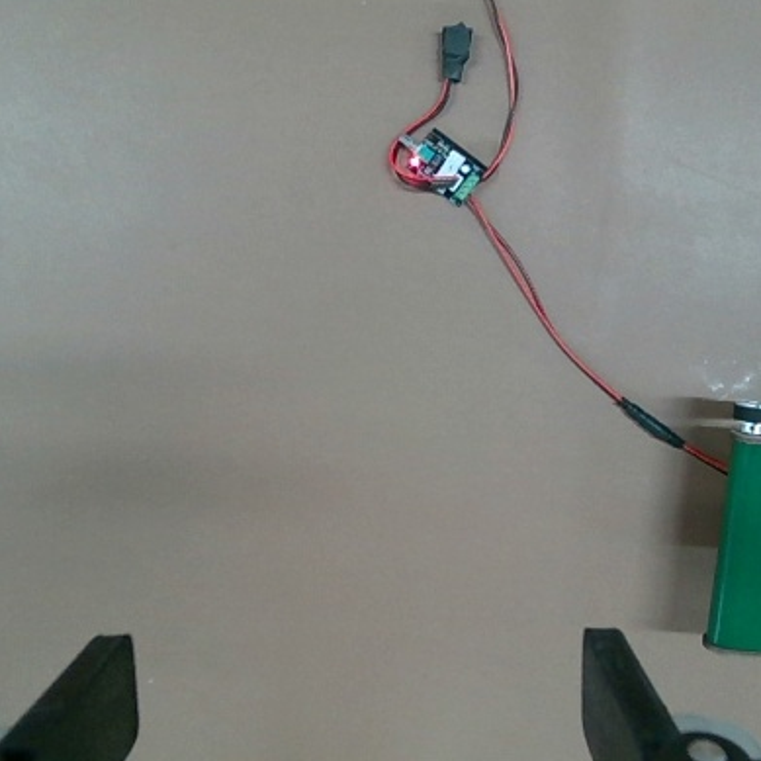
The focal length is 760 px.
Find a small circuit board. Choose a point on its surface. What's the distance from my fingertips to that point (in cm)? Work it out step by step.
Where the fingertips would meet: at (363, 649), depth ~ 16.4 cm
Small circuit board: at (441, 159), depth ~ 54.4 cm
Forward = object depth - fingertip depth = 54.4 - 16.4 = 38.0 cm
Right of the fingertips ~ 3.2 cm
Down from the fingertips ~ -20.8 cm
Distance = sqrt(forward**2 + right**2 + down**2) = sqrt(38.0**2 + 3.2**2 + (-20.8)**2) = 43.4 cm
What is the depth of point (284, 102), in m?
0.549
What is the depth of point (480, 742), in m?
0.611
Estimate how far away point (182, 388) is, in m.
0.575
